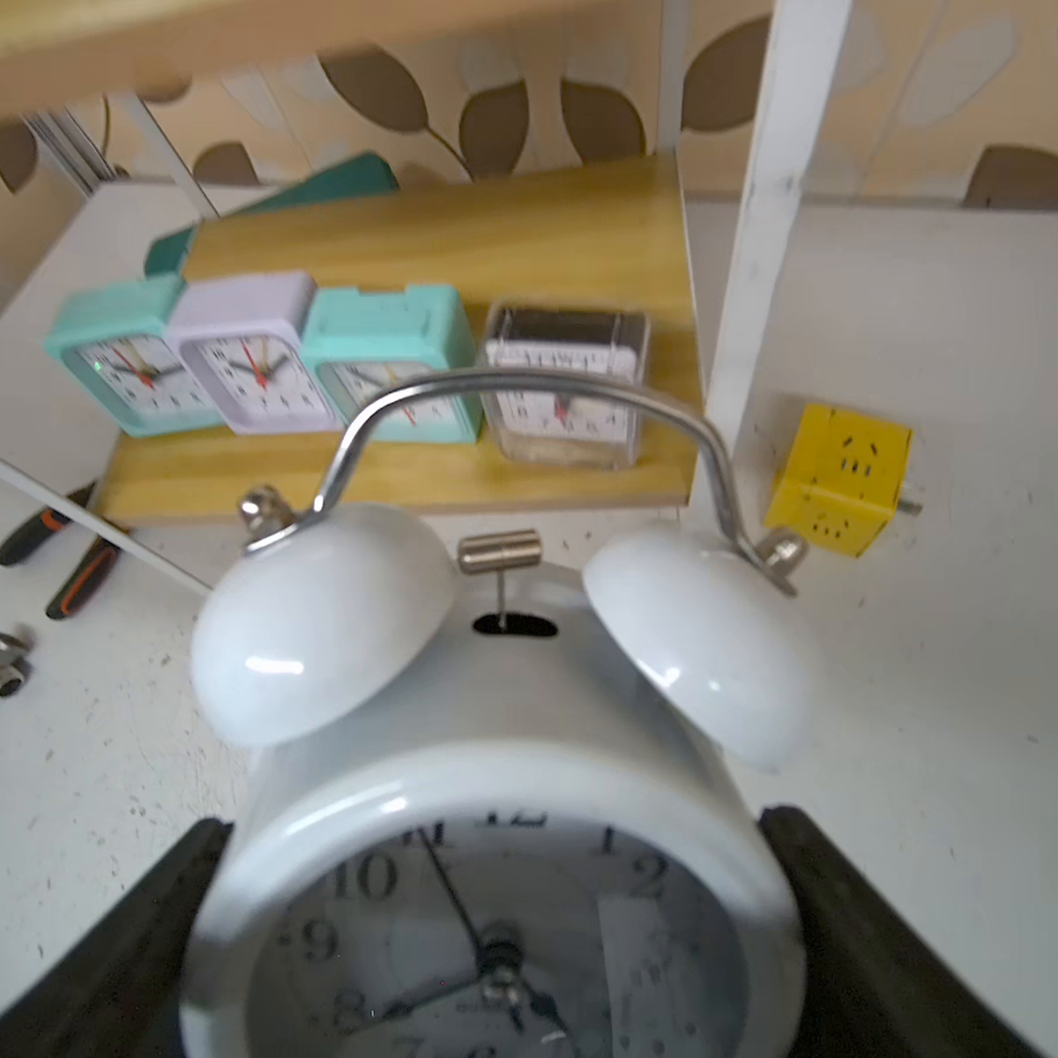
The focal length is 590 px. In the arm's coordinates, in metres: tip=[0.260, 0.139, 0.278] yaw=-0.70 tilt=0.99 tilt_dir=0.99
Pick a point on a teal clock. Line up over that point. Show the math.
Teal clock: at (107, 336)
Spot straight below the gripper: (581, 870)
Offset right in the picture ≈ -0.176 m
Offset up in the picture ≈ 0.183 m
Picture right, in the arm's axes = (cos(yaw), sin(yaw)) = (cos(-0.70), sin(-0.70)) = (0.765, -0.644)
Picture up, in the arm's axes = (-sin(yaw), cos(yaw)) = (0.644, 0.765)
Move = offset right * picture right + offset up * picture up = -0.176 * (0.765, -0.644) + 0.183 * (0.644, 0.765) = (-0.017, 0.253) m
New position = tip + move = (0.260, 0.139) + (-0.017, 0.253) = (0.243, 0.392) m
Distance to move = sqrt((-0.017)^2 + 0.253^2) = 0.254 m
Already lined up (within 0.02 m)? 0.254 >= 0.02, so no
